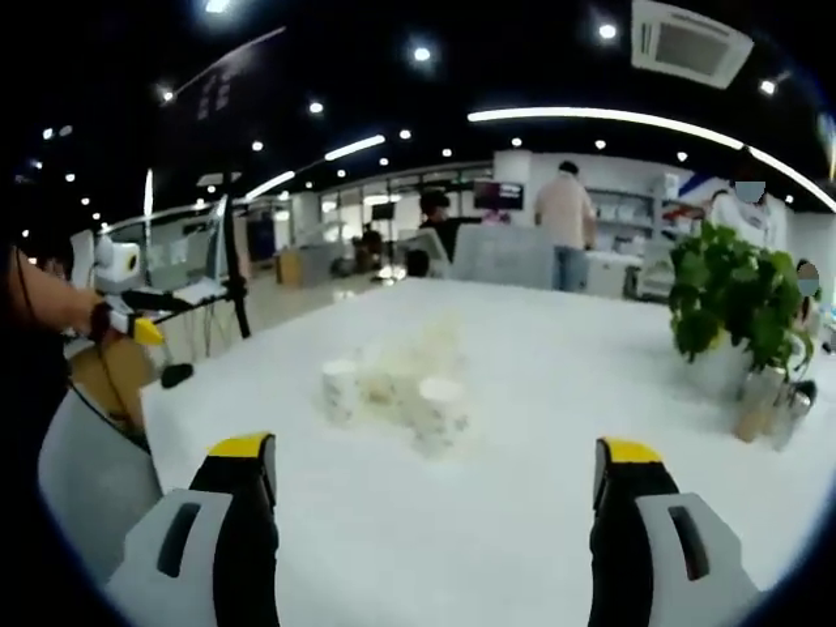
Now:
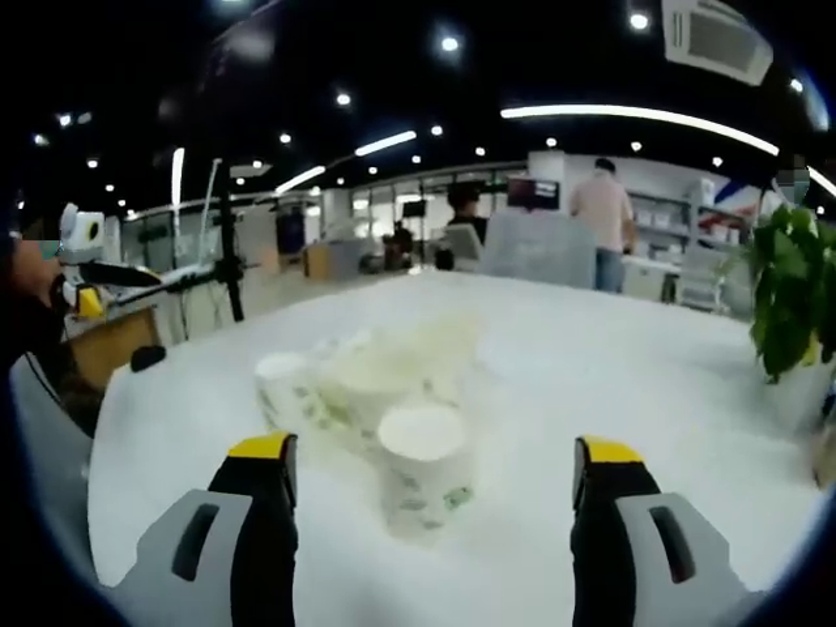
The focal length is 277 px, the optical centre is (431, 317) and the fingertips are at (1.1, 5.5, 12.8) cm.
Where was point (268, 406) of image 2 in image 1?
[335, 396]
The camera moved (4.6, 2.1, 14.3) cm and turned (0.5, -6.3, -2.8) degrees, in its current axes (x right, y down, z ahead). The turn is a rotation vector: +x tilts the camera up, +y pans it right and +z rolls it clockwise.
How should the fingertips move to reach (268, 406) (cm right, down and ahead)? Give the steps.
In image 1: (335, 396)
Lens distortion: too large to triangulate
Depth by eye: about 18.7 cm
Right of the camera: about -13.1 cm
Down from the camera: about 7.2 cm
From the fingertips = (right, down, depth) - fingertips = (-13.1, 7.2, 18.7) - (1.1, 5.5, 12.8) = (-14.2, 1.7, 5.9) cm
Between the fingers? no
